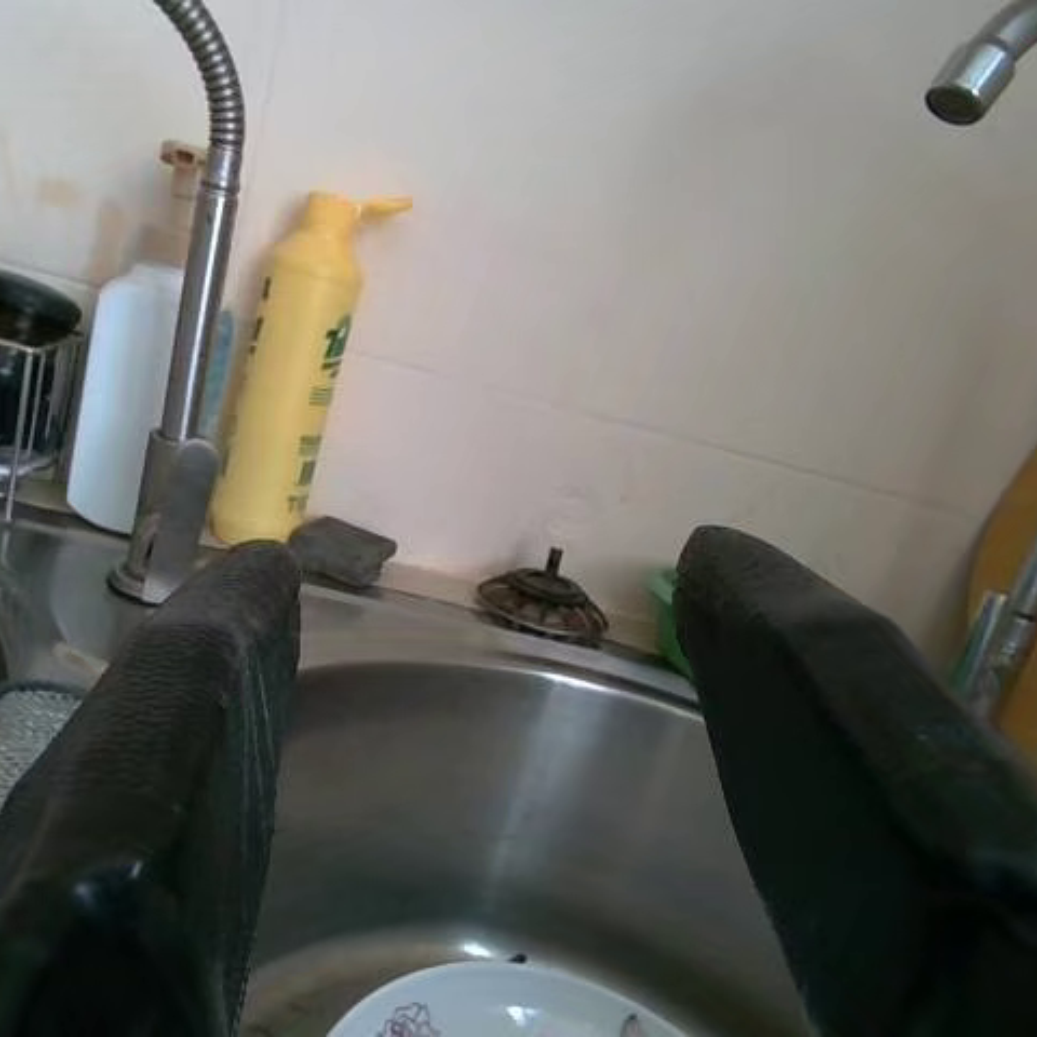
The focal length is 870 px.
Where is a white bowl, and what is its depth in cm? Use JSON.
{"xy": [472, 999], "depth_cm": 39.0}
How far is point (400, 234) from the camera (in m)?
0.483
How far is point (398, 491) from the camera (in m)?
0.520
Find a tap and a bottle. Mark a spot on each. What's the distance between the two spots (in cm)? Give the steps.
Tap: pixel (977, 74), depth ≈ 31.7 cm
Bottle: pixel (137, 307), depth ≈ 42.4 cm
Difference across the image ≈ 34.5 cm
Depth difference = 42.4 − 31.7 = 10.7 cm
Distance = √(difference across the image² + depth difference²) = √(34.5² + 10.7²) = 36.1 cm
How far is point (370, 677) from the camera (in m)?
0.410
